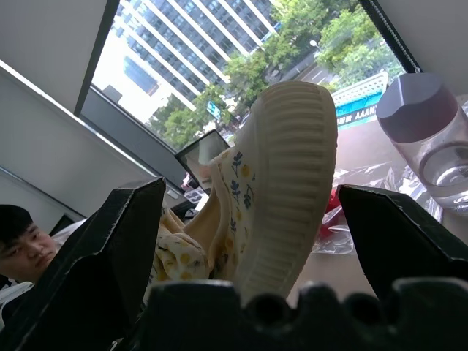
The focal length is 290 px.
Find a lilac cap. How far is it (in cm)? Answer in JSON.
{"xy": [417, 106], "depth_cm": 24.8}
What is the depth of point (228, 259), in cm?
13.3
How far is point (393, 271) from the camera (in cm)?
7.1
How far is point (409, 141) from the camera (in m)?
0.265
